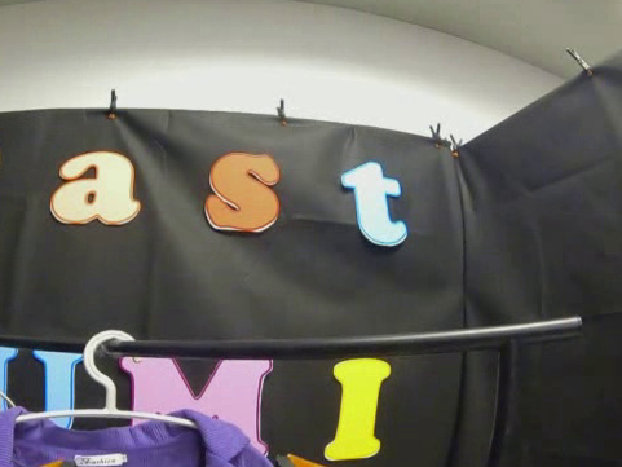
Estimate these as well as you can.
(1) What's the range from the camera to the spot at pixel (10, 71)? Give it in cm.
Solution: 126.1
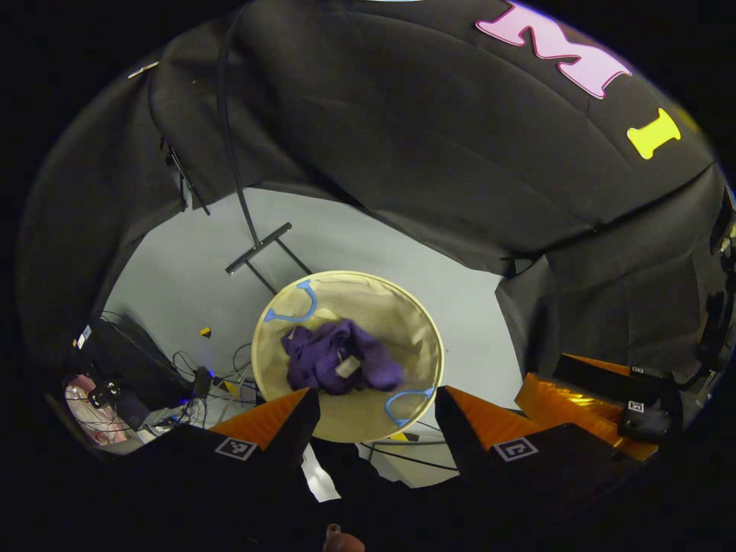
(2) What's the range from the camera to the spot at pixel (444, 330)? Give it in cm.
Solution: 90.2
